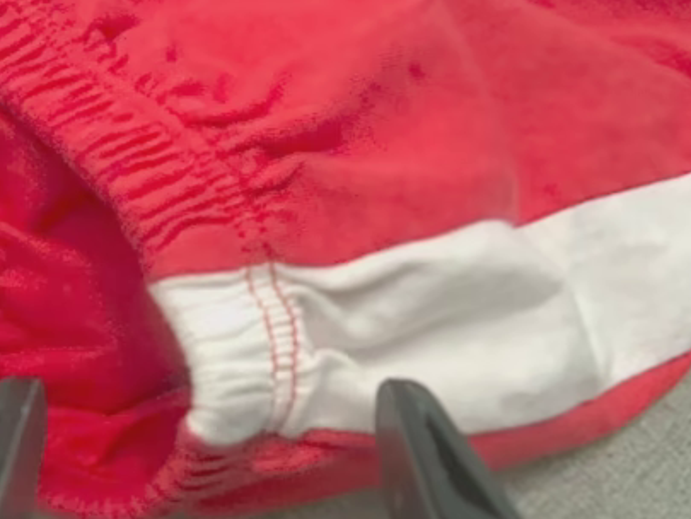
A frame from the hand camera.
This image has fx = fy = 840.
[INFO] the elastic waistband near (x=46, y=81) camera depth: 117 millimeters
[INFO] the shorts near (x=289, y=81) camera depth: 128 millimeters
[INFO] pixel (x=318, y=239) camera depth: 116 millimeters
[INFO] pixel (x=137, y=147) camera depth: 111 millimeters
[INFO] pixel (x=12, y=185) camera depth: 121 millimeters
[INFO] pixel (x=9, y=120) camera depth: 120 millimeters
